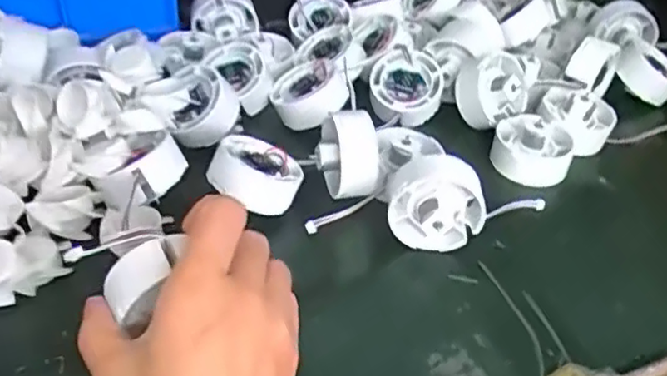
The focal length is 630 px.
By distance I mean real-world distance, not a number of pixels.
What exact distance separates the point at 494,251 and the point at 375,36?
0.764 feet

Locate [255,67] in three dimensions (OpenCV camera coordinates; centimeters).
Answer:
(-5.7, -8.9, 46.7)

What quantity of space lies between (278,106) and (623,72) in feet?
0.95

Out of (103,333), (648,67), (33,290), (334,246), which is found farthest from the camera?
(648,67)

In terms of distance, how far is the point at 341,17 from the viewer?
560 mm

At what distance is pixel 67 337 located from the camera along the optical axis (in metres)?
0.30

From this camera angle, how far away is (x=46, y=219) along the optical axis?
34.7 centimetres

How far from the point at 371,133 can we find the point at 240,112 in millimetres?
117

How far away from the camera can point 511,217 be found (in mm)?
405

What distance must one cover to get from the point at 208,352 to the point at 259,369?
25 mm

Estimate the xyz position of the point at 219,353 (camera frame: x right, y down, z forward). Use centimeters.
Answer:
(-4.5, 6.5, 24.7)

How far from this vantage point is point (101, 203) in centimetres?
36.6

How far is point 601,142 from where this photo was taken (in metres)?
0.47

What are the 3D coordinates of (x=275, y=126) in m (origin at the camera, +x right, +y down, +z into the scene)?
(-0.045, -0.048, 0.495)

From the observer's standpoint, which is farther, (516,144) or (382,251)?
(516,144)

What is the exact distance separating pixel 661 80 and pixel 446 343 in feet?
1.10

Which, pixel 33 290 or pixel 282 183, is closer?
pixel 33 290

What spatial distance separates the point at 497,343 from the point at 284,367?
120 mm

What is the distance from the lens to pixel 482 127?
47.4 cm

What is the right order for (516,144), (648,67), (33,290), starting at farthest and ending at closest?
(648,67)
(516,144)
(33,290)

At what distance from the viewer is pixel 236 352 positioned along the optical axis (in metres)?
0.25

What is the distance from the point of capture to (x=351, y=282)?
37.2 cm
